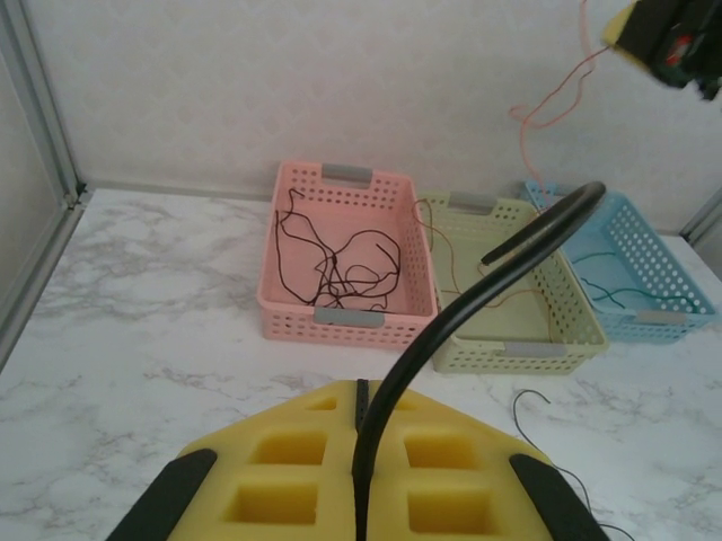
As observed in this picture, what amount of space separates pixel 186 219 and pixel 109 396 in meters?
0.296

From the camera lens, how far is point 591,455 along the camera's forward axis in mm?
519

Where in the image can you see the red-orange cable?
[553,107]

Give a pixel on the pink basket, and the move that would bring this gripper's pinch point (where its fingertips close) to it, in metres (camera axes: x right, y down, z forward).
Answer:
[293, 321], offset (-0.077, 0.031, 0.419)

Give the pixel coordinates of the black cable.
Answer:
[474, 293]

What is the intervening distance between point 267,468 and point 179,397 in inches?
18.53

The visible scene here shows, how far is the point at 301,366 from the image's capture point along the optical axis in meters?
0.533

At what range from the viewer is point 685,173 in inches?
32.33

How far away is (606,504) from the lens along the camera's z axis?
48.2 centimetres

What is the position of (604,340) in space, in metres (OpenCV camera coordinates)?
(0.302, 0.088, 0.538)

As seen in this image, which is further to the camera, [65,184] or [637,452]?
[65,184]

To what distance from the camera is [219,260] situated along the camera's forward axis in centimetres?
62.5

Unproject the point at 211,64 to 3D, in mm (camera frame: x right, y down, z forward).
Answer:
(-201, -280, 597)

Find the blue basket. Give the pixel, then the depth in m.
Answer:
(666, 321), 0.596 m

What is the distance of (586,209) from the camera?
0.220 ft

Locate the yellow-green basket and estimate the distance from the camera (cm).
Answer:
(496,352), 51.1 cm

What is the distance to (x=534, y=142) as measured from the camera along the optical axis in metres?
0.737

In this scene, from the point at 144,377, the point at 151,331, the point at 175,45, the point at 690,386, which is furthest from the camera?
the point at 690,386

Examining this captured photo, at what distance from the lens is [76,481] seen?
405mm

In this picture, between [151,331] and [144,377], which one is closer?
[144,377]

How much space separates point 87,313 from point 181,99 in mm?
323

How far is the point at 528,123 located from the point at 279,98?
39.8cm
